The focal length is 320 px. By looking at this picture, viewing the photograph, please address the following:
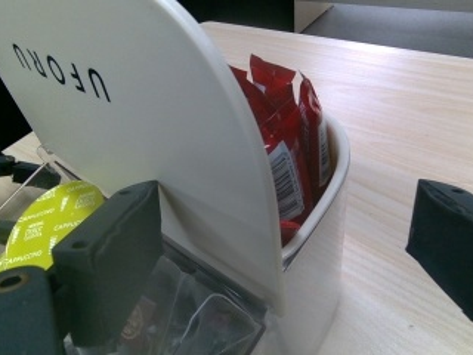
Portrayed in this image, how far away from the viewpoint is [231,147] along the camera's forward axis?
0.061 metres

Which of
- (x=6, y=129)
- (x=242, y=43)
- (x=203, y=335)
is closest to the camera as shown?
(x=203, y=335)

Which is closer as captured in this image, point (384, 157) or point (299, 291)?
point (299, 291)

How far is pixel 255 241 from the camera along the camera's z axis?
0.075 m

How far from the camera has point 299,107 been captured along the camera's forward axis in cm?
12.0

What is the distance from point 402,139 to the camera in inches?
11.55

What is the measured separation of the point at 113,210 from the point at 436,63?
0.412 meters

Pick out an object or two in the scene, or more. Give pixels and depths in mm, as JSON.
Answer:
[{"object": "yellow-green capsule", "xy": [57, 222], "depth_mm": 150}]

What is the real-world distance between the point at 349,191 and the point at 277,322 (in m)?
0.186

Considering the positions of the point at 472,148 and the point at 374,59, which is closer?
the point at 472,148

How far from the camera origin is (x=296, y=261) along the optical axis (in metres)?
0.097

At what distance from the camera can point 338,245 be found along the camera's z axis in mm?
141

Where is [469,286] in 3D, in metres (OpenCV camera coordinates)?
(0.054, 0.025, 0.071)

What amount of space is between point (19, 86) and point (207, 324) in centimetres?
12.3

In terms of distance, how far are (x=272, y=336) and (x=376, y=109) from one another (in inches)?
11.25

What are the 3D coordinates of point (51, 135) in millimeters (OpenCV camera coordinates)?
(-88, -20, 159)

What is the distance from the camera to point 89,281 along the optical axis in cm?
6.2

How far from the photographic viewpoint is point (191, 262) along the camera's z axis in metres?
0.132
